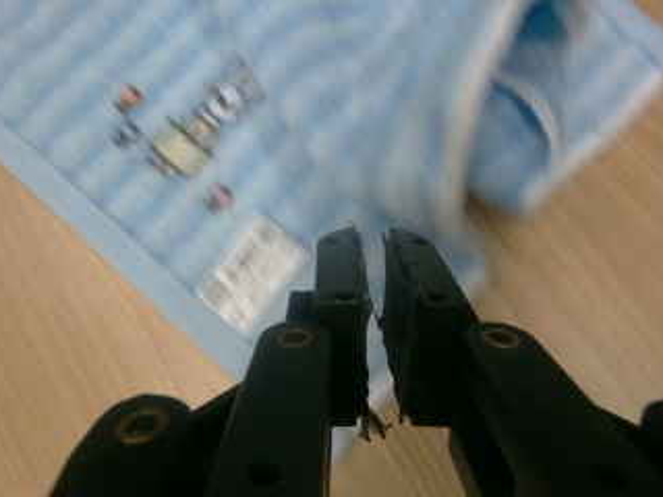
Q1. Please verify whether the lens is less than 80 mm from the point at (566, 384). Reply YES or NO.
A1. YES

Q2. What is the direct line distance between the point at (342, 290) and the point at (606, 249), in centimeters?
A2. 15 cm

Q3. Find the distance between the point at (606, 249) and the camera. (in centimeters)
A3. 18 cm

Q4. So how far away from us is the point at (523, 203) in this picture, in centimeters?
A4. 18 cm

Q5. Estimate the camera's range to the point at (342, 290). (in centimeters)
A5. 8 cm

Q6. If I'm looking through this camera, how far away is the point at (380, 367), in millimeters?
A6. 170 mm

